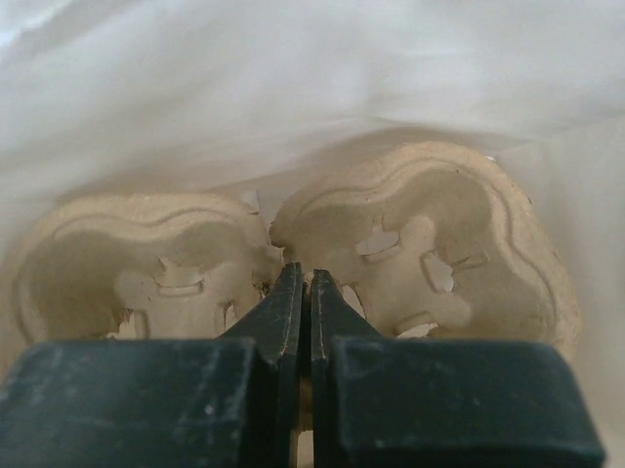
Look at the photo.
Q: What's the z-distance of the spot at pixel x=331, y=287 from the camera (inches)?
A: About 4.7 in.
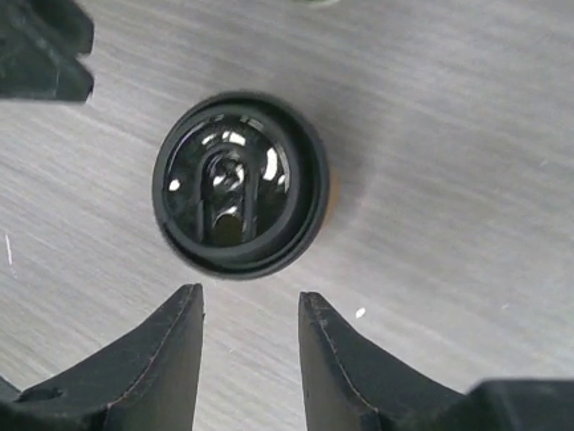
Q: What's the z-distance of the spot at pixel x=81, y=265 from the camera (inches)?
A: About 14.9 in.
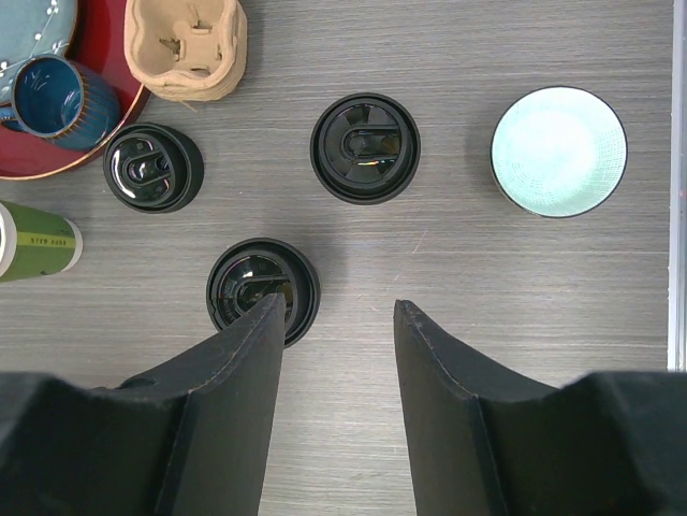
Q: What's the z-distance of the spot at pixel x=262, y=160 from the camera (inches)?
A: About 17.2 in.
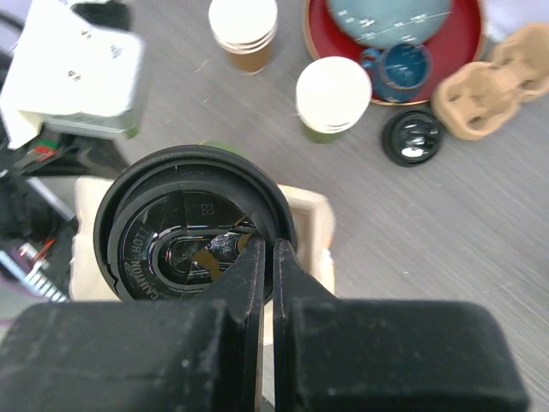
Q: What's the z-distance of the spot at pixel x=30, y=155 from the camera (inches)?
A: About 7.0 in.
